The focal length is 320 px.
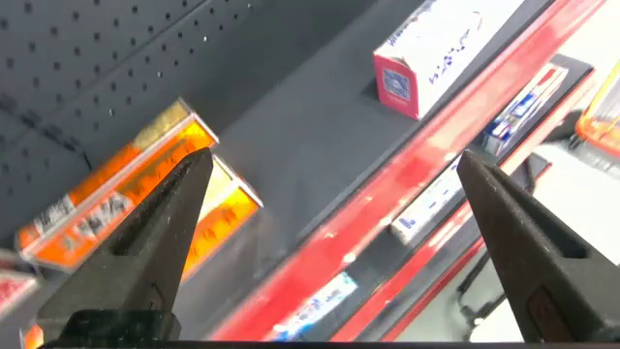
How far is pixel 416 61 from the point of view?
240mm

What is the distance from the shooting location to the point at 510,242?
93 mm

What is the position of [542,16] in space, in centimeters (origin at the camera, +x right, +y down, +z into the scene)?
(21.6, -15.2, 29.7)

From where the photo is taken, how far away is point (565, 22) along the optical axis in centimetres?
30.7

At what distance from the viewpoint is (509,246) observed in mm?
94

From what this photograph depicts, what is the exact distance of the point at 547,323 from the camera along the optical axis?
7.8 centimetres

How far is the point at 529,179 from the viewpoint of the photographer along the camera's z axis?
1043 millimetres

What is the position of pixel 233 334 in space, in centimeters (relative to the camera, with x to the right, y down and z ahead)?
(-6.2, 12.3, 24.4)

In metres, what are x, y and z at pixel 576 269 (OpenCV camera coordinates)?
(0.062, 0.022, 0.074)

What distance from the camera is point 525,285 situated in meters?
0.086

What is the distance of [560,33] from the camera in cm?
31.0

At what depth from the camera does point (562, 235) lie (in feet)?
0.272
